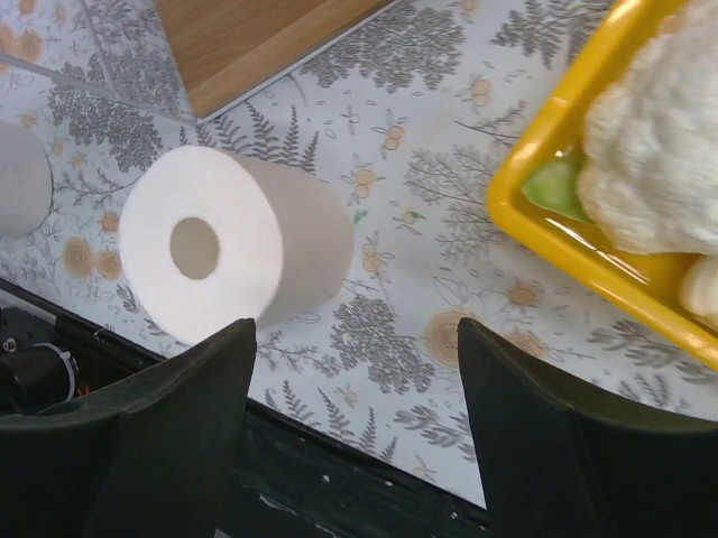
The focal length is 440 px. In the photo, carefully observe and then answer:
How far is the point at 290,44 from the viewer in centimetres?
30.5

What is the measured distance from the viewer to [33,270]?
0.44 meters

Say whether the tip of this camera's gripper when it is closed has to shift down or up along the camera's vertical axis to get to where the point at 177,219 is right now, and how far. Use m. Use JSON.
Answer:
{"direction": "up", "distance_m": 0.050}

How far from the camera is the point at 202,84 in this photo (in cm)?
33.3

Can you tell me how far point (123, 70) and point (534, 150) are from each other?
34.9 cm

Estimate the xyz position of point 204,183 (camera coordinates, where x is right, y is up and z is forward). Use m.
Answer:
(-0.083, 0.048, 0.235)

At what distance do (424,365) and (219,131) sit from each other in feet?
0.79

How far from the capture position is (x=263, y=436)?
1.196 feet

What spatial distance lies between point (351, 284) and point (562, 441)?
9.91 inches

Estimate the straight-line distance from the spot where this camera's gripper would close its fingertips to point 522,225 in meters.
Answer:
0.12

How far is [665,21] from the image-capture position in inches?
7.95

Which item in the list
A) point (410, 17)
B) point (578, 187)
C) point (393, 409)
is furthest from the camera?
point (393, 409)

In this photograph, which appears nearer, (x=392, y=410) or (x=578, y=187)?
(x=578, y=187)

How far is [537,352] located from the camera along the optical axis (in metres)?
0.28

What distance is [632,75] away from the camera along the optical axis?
0.20 m

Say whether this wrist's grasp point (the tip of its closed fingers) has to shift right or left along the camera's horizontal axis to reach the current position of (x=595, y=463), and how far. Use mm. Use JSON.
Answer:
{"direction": "right", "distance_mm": 36}

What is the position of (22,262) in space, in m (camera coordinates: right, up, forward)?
(-0.343, 0.011, 0.444)

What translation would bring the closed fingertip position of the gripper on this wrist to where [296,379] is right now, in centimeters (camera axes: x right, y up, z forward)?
(-4.8, -6.4, 19.6)

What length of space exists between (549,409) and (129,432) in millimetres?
71

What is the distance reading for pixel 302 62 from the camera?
31.4 cm

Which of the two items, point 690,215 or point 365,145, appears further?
point 365,145

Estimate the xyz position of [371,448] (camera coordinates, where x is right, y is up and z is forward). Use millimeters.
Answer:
(9, -131, 329)

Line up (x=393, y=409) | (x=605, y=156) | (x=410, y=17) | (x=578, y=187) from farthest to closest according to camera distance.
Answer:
1. (x=393, y=409)
2. (x=410, y=17)
3. (x=578, y=187)
4. (x=605, y=156)

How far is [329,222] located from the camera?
0.922 feet

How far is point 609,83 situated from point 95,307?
1.448ft

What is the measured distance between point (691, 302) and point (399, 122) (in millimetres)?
198

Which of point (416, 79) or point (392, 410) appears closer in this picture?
point (416, 79)
